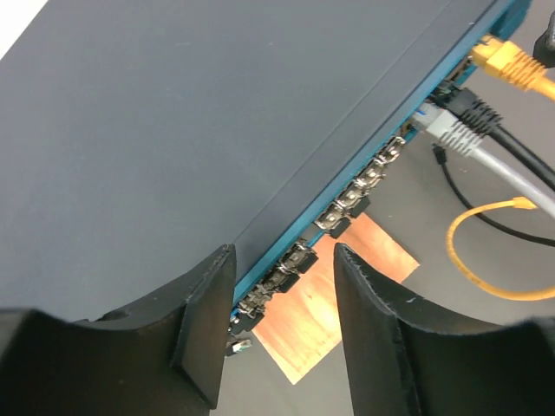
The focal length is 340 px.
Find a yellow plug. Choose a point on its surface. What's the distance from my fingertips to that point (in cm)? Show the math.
Where the fingertips would meet: at (284, 252), depth ≈ 14.9 cm
Yellow plug: at (501, 60), depth ≈ 15.2 cm
Ahead = object depth - fingertip depth = 15.2 - 14.9 = 0.3 cm
Right of the fingertips ≈ 9.9 cm
Down from the fingertips ≈ -8.6 cm
Distance = √(ahead² + right² + down²) = √(0.3² + 9.9² + (-8.6)²) = 13.1 cm
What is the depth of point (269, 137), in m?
0.172
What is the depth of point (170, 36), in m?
0.213
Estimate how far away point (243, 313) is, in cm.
16.8
